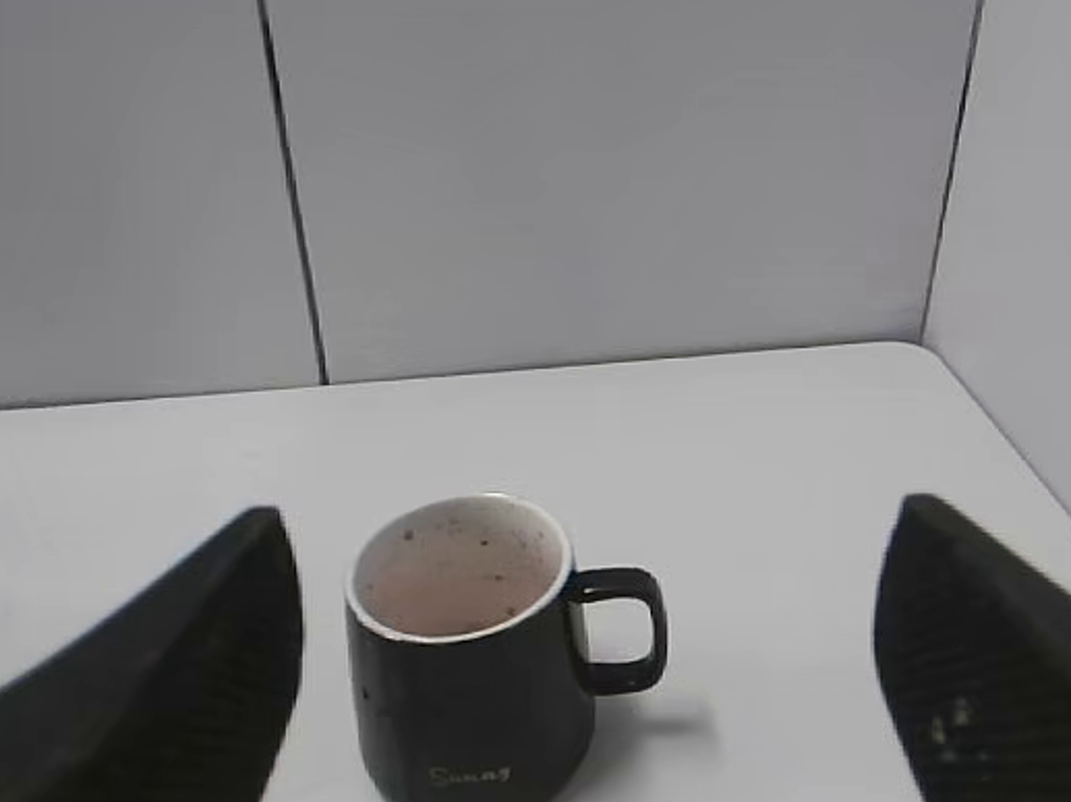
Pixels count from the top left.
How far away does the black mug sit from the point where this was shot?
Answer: about 322 mm
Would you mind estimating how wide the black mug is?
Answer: about 110 mm
